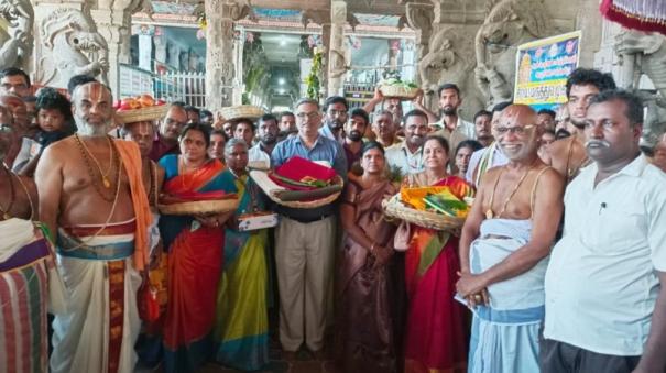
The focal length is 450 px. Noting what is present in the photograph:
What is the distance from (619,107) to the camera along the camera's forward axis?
1.55m

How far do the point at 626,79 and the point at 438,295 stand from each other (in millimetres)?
3288

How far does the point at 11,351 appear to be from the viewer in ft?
5.92

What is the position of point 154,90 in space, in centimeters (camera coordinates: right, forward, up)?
(-558, 1418, 299)

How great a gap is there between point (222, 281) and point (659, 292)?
2.43 meters

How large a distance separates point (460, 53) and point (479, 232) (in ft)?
22.0

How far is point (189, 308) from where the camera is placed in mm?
2826

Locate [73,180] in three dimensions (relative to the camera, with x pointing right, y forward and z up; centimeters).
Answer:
(-128, 224, 3)

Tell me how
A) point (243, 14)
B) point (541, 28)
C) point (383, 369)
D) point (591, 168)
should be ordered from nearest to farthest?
1. point (591, 168)
2. point (383, 369)
3. point (541, 28)
4. point (243, 14)

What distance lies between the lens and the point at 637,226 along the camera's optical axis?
4.84 feet

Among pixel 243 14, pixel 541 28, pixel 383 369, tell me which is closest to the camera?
pixel 383 369

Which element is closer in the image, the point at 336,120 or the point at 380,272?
the point at 380,272

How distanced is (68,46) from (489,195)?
664 centimetres

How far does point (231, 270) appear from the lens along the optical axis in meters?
3.06

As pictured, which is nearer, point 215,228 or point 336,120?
point 215,228

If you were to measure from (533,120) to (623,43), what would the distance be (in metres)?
3.09

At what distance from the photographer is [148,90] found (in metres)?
13.4

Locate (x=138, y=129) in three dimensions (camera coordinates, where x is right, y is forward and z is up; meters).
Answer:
(-1.20, 2.79, 0.35)

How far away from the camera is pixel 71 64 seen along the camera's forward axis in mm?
6543

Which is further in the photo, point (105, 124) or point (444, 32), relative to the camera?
point (444, 32)

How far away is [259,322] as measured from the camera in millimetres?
3033

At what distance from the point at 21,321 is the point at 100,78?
232 inches

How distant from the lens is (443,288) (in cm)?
265
